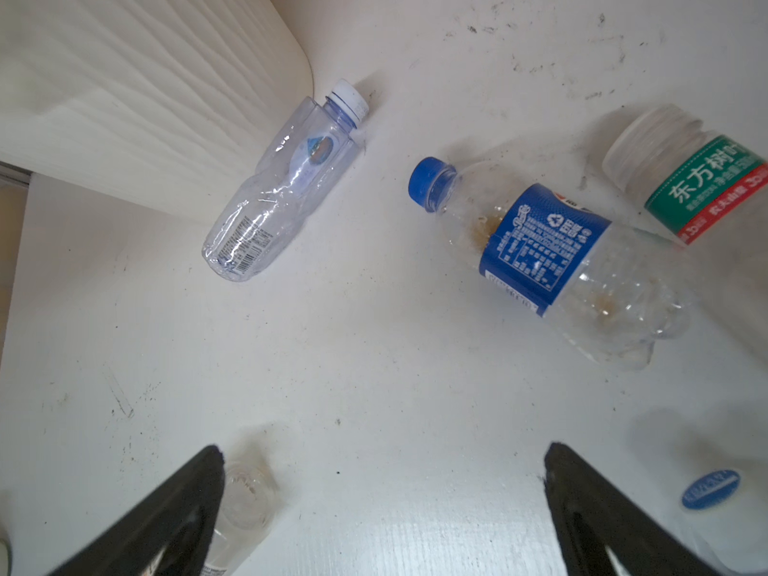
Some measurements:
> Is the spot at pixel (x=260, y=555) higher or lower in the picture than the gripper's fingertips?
In the picture, the spot at pixel (x=260, y=555) appears lower than the gripper's fingertips.
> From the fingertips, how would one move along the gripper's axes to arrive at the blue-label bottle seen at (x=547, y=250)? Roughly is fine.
To get to the blue-label bottle seen at (x=547, y=250): 3 inches to the right, 1 inch up and 3 inches forward.
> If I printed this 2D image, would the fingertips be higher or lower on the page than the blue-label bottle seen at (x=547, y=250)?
In the 2D image, the fingertips appear lower than the blue-label bottle seen at (x=547, y=250).
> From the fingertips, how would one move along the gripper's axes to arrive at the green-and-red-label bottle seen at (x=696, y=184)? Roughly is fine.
To get to the green-and-red-label bottle seen at (x=696, y=184): 6 inches to the right, 2 inches up and 4 inches forward.
